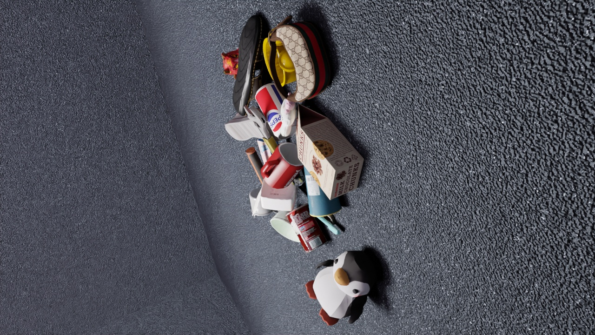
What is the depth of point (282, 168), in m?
1.058
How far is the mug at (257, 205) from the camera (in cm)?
147.2
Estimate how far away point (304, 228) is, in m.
1.145
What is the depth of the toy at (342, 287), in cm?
100.4
